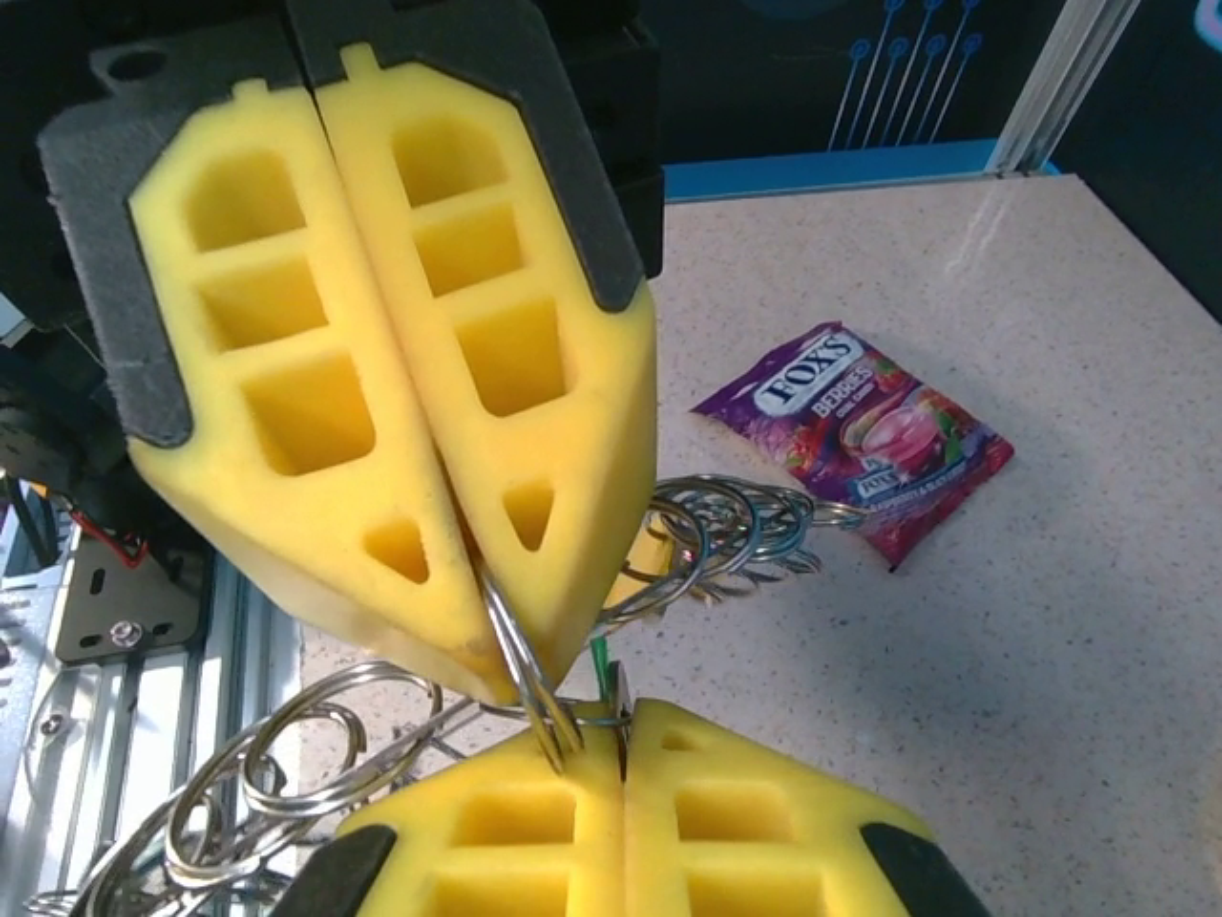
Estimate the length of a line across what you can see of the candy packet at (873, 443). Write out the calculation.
Physical span ≈ 16.1 cm
Opposite edges: (764, 357), (954, 508)
Apparent span = √((954 − 764)² + (508 − 357)²) = 243 px
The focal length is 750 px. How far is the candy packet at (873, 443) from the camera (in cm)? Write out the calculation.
Distance from the camera = focal length × physical span ÷ apparent span = 750 × 16.1 ÷ 243 = 49.7 cm
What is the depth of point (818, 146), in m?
0.722
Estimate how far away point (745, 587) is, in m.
0.431
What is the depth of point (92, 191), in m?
0.073
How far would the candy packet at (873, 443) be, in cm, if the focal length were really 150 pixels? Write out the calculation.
Distance from the camera = focal length × physical span ÷ apparent span = 150 × 16.1 ÷ 243 = 9.9 cm
